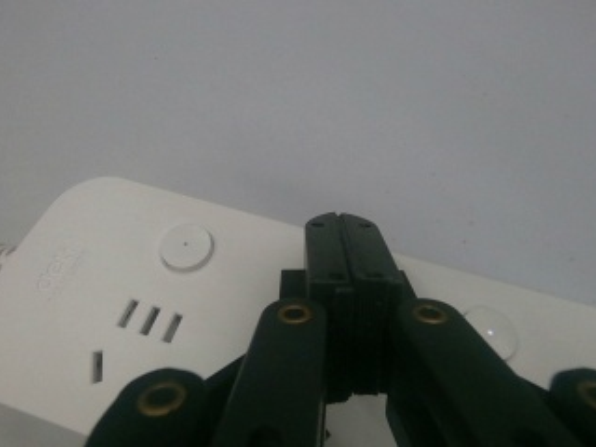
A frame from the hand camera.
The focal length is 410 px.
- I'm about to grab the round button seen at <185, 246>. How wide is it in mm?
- about 15 millimetres
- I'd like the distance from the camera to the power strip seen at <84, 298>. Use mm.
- about 106 millimetres
